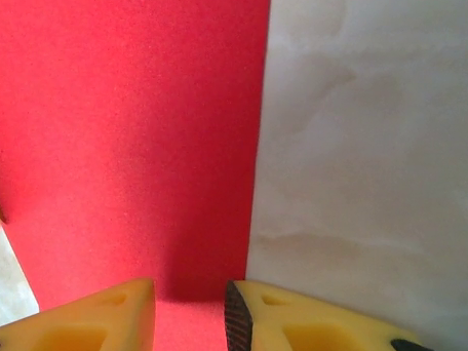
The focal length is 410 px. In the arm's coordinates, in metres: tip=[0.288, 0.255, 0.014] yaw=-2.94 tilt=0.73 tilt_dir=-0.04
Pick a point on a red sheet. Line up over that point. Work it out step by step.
Red sheet: at (89, 28)
Where the gripper would land: (210, 287)
Error right in the image ≈ -0.032 m
Error up in the image ≈ 0.060 m
Image right, in the arm's axes = (cos(yaw), sin(yaw)) = (cos(-2.94), sin(-2.94)) = (-0.980, -0.200)
Image up, in the arm's axes = (-sin(yaw), cos(yaw)) = (0.200, -0.980)
Move = error right × image right + error up × image up = -0.032 × (-0.980, -0.200) + 0.060 × (0.200, -0.980) = (0.043, -0.052) m
New position = tip + move = (0.288, 0.255) + (0.043, -0.052) = (0.331, 0.203) m
Length of the move = √(0.043² + (-0.052)²) = 0.067 m
Already lined up (within 0.02 m)? 0.067 ≥ 0.02, so no
